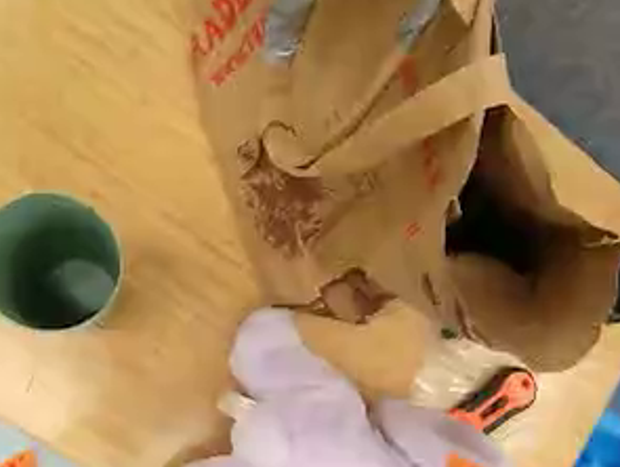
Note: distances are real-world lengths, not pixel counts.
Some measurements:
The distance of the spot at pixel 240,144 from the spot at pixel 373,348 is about 245mm.
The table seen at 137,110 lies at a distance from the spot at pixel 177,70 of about 59mm.
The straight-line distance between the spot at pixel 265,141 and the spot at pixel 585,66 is 423mm.
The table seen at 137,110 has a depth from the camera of 519mm.
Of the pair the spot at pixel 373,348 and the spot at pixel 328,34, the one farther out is the spot at pixel 373,348.
